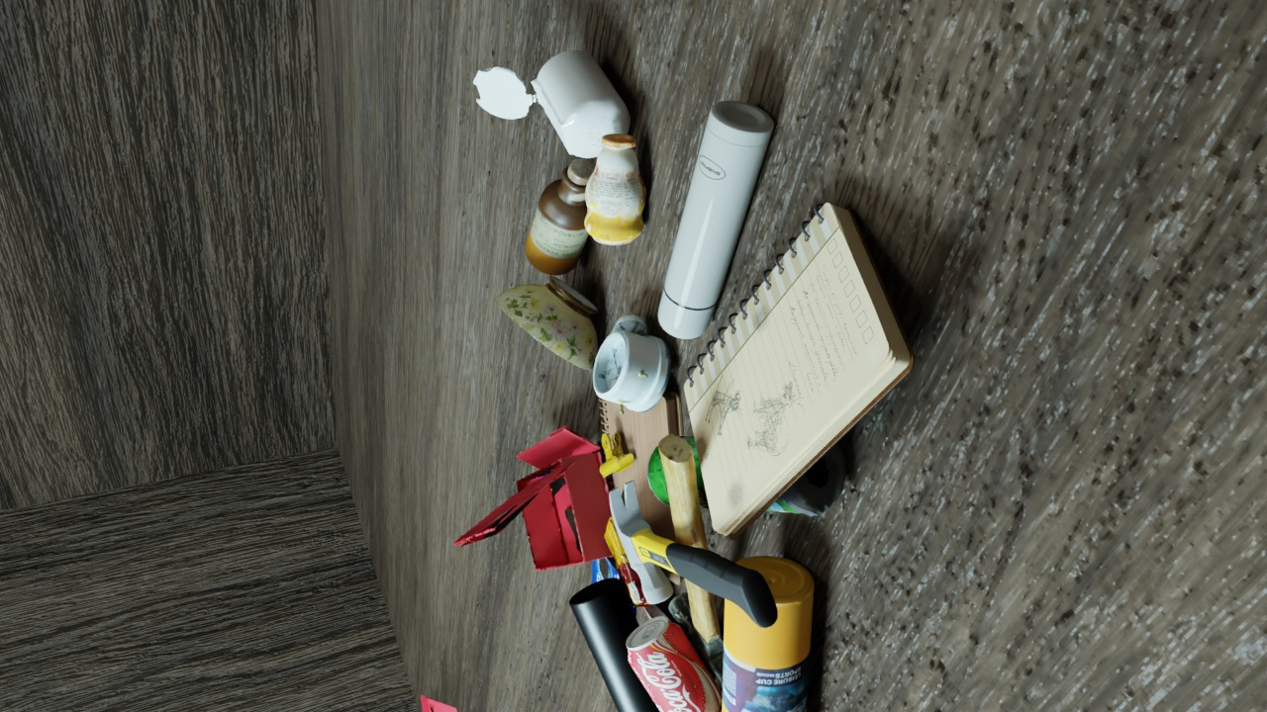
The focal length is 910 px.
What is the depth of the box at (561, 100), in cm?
96.4
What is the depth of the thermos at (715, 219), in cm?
79.5
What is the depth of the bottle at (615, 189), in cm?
93.3
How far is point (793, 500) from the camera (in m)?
0.758
